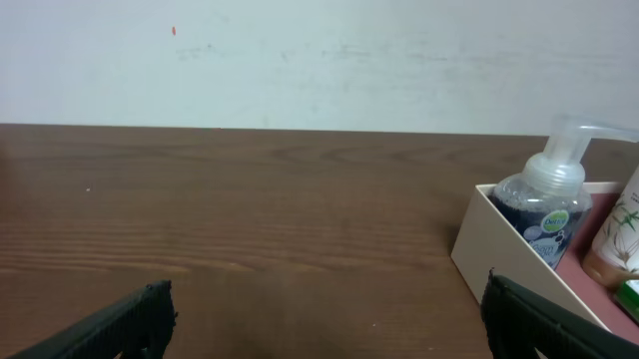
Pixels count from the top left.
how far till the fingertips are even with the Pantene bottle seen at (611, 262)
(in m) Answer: 0.169 m in the pointing direction.
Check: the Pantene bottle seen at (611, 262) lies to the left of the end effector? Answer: nope
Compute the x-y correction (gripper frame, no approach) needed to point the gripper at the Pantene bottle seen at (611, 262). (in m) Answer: It's 0.275 m to the right and 0.132 m down in the gripper's frame.
